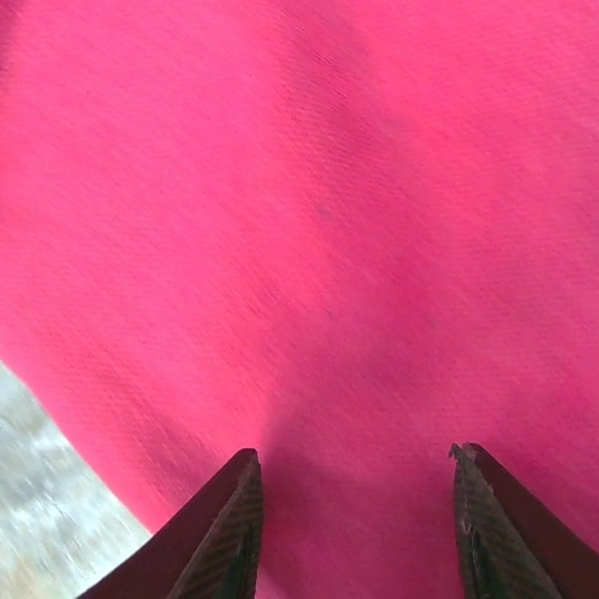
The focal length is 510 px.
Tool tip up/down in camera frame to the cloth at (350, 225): up
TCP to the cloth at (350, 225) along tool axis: 0.032 m
